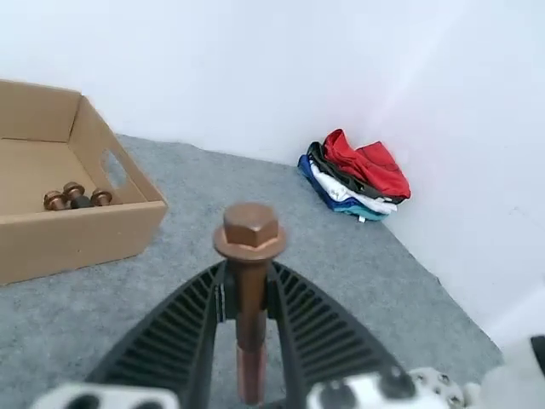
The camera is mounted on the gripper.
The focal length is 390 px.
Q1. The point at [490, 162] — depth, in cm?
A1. 59.6 cm.

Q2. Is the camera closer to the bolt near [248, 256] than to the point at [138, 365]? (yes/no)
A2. No

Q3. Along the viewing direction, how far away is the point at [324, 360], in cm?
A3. Depth: 8.4 cm.

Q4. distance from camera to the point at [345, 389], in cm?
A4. Estimated at 7.2 cm.

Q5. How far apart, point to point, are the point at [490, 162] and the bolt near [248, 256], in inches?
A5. Somewhere around 23.8 in.

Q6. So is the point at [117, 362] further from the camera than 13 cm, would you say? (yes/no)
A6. No

